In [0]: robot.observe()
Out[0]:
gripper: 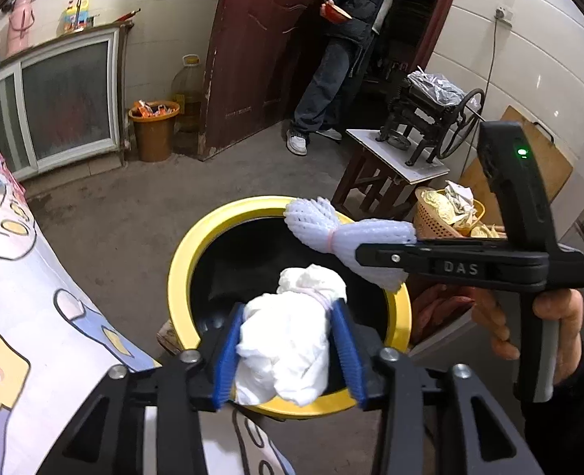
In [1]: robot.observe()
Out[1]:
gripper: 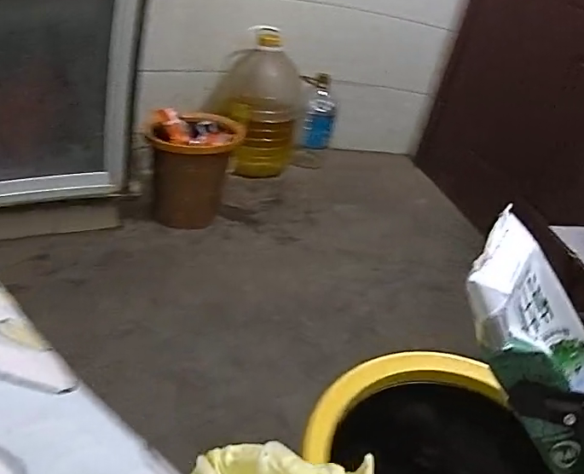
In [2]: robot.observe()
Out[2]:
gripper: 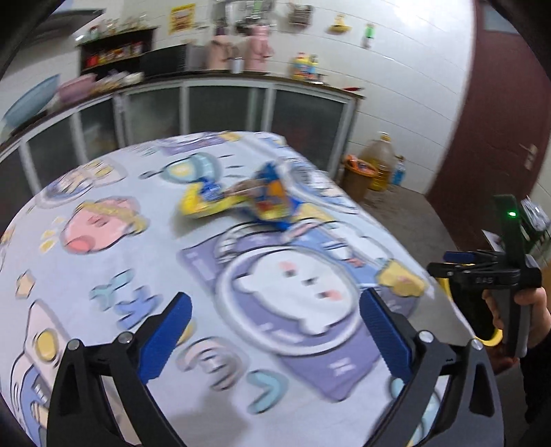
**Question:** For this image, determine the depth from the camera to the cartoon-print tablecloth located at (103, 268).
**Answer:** 20.9 cm.

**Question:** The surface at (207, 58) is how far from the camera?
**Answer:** 116.6 cm.

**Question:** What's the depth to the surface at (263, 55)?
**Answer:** 112.2 cm.

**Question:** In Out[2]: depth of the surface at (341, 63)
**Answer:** 122.4 cm.

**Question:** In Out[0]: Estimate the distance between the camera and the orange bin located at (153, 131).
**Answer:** 99.5 cm.

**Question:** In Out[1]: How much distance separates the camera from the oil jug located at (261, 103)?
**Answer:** 169.7 cm.

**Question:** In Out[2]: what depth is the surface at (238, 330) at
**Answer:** 19.6 cm.

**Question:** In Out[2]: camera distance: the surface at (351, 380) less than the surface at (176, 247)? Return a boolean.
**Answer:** True

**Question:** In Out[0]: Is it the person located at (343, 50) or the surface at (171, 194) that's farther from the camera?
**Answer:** The person located at (343, 50).

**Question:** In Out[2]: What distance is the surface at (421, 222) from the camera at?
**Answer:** 143.5 cm.

